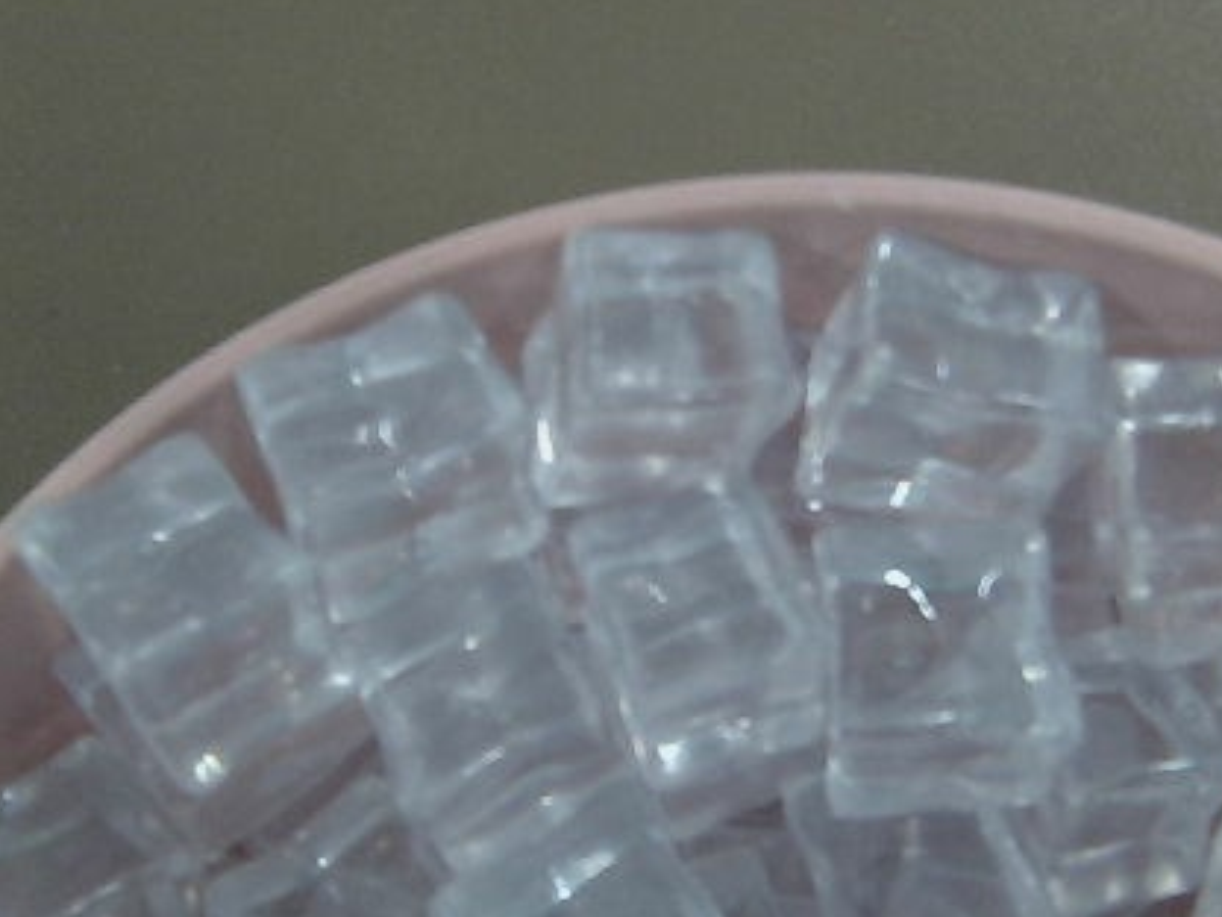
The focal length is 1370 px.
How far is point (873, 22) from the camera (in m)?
0.24
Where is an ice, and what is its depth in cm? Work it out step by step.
Pixel: (674, 389)
Edges: (524, 374), (789, 344)
Size in pixels = √((789 - 524)² + (374 - 344)²) = 267 px
Real size ≈ 2.7 cm
Depth = focal length · real size / size in pixels = 1370 · 2.7 / 267 = 13.9 cm
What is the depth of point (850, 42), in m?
0.24
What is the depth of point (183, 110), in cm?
24.8
